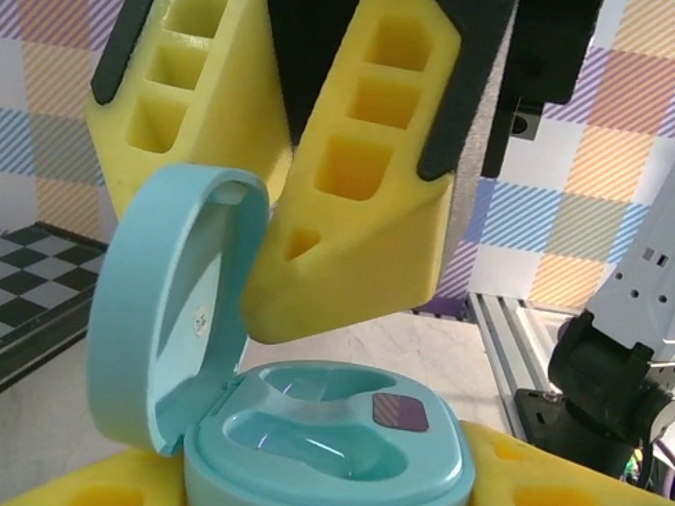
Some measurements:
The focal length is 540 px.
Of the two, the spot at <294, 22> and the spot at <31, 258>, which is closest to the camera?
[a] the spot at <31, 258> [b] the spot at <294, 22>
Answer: [b]
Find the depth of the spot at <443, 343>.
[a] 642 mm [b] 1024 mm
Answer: [a]
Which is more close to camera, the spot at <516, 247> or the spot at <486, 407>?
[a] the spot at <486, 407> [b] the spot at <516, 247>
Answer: [a]
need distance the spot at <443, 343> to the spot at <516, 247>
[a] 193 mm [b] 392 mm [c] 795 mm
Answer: [a]
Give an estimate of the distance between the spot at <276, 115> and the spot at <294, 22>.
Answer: 21 mm
